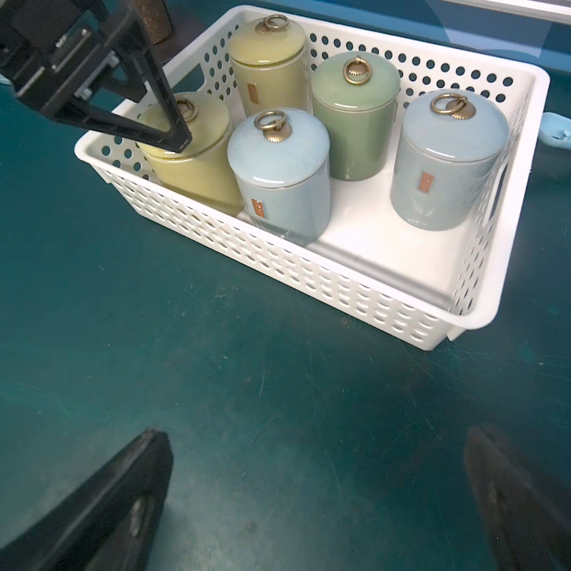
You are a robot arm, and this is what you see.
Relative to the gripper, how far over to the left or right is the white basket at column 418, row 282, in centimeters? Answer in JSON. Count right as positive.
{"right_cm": 9.0}
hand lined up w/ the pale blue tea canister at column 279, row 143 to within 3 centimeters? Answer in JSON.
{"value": false}
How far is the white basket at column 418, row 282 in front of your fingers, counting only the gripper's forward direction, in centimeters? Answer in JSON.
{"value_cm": 19.5}
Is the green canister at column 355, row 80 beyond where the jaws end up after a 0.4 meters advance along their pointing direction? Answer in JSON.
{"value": false}
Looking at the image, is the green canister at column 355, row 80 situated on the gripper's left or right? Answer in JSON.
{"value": "right"}
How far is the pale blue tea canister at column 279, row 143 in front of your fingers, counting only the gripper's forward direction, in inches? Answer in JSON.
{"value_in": 7.8}
